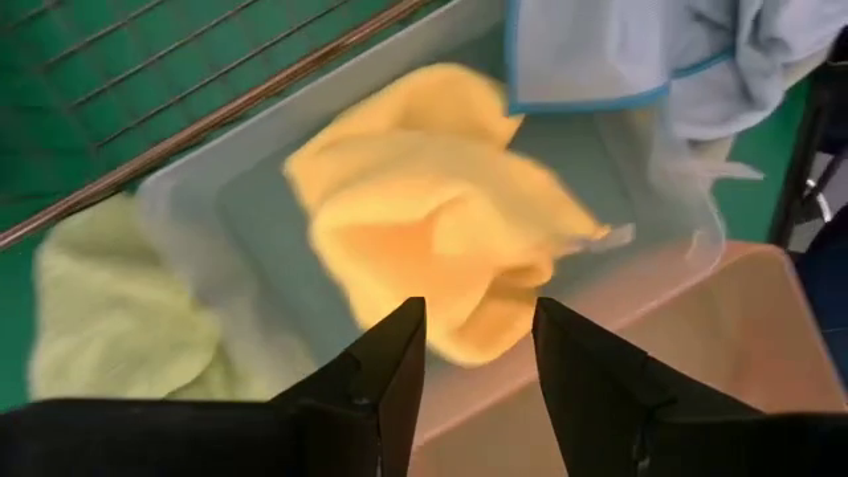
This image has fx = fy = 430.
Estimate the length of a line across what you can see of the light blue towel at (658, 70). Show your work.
Real size ≈ 16.0 cm
Edge pixels: (509, 70), (783, 70)
Apparent size = 783 − 509 = 274 px
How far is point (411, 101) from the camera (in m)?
0.229
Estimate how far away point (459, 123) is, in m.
0.243
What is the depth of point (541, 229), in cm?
20.7
